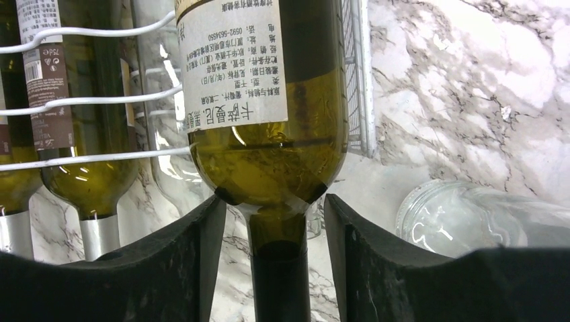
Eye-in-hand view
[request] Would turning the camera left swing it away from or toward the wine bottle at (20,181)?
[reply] toward
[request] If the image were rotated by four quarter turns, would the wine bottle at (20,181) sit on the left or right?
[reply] left
